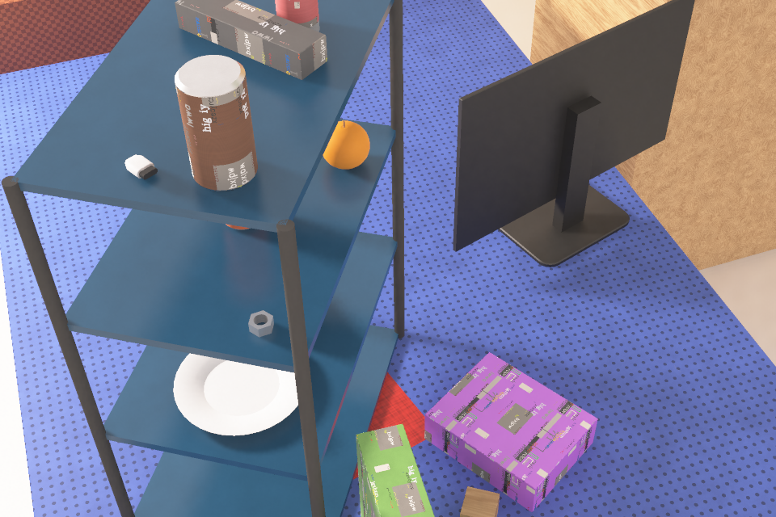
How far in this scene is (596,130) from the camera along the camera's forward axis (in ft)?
5.911

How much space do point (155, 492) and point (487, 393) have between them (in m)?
0.517

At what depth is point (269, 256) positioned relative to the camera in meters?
1.279

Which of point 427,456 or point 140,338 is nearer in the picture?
point 140,338

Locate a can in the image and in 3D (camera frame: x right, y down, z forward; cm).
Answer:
(217, 122), at (-16.0, -12.7, 97.4)

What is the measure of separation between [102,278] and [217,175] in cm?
31.5

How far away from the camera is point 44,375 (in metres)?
1.718

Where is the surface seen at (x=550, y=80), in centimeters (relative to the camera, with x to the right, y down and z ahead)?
(26.3, -28.8, 168.5)

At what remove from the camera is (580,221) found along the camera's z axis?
1949 mm

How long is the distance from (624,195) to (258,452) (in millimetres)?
998

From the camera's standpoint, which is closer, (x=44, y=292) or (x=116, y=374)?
(x=44, y=292)

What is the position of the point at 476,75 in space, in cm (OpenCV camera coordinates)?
(19.6, -40.6, 230.9)

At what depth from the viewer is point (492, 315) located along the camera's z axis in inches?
70.78

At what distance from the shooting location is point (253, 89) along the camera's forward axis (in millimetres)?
1162

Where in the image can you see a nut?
(262, 328)

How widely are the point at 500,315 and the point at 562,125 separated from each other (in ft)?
1.120

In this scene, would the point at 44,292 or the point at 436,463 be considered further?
the point at 436,463

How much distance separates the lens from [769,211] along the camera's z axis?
284.5cm

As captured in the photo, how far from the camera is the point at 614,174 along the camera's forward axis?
6.758 feet
